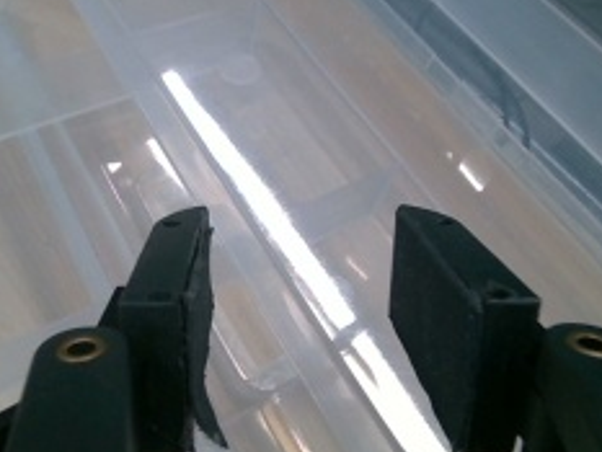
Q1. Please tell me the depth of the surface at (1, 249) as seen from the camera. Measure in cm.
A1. Roughly 27.1 cm.

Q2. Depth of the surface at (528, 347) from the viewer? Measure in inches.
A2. About 2.9 in.

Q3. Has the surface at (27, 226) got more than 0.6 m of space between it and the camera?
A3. Nope.

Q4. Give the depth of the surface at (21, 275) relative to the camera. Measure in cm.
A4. The surface at (21, 275) sits about 26.7 cm away.

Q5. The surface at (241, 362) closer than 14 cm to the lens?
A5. Nope.

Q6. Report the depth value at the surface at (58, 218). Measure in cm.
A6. That's 28.6 cm.

